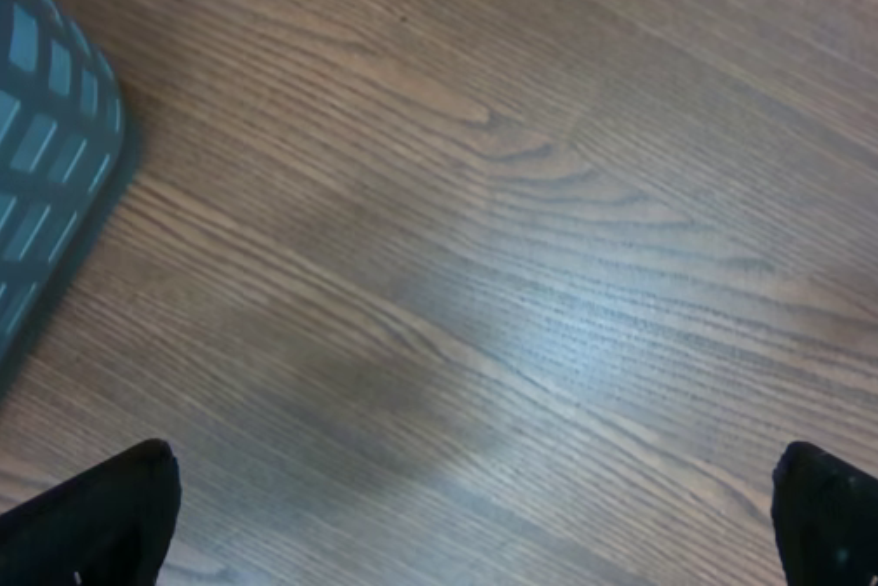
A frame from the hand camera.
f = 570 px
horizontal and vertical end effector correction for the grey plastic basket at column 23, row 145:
16.2 cm to the left, 2.6 cm up
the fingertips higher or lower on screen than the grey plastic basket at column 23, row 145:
lower
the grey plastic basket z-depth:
20.3 cm
